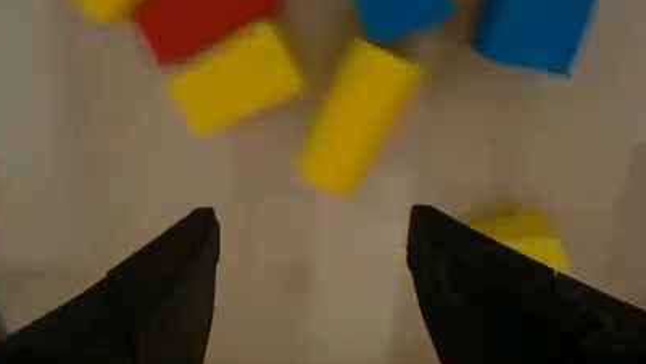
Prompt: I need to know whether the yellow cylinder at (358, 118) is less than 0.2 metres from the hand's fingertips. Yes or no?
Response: Yes

